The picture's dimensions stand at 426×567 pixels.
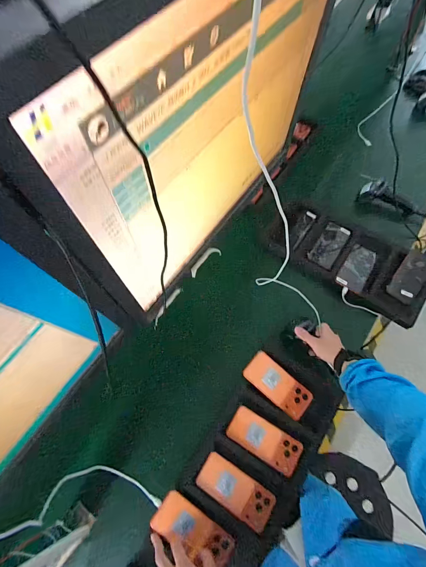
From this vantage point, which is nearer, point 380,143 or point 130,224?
point 130,224

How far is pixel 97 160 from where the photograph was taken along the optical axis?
6.46 inches

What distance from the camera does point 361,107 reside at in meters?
1.06

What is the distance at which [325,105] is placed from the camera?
1.09m

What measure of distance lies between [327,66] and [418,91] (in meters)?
0.41

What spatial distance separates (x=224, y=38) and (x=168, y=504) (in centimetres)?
74.9

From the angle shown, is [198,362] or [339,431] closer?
[198,362]

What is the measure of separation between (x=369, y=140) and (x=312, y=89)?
0.937 feet

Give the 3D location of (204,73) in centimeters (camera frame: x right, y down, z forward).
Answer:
(-0.6, -14.5, 19.9)

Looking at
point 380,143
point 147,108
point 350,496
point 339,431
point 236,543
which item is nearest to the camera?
point 147,108

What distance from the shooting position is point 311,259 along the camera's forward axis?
890 mm

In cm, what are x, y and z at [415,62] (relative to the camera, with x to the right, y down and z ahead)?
(85.5, -93.5, 121.7)

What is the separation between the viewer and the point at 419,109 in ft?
3.70

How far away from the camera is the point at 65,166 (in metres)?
0.15

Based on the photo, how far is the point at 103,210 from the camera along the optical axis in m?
0.19

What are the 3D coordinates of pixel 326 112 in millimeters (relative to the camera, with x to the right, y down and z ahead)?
(431, -653, 1097)

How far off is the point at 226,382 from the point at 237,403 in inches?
2.14

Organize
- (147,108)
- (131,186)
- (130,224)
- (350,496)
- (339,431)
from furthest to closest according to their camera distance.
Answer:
(339,431) > (350,496) > (130,224) > (131,186) > (147,108)

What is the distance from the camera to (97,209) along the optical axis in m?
0.19

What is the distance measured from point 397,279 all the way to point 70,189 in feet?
2.99

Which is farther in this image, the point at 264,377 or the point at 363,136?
the point at 363,136

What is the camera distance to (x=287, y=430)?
663 mm

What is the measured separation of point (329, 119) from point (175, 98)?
44.97 inches
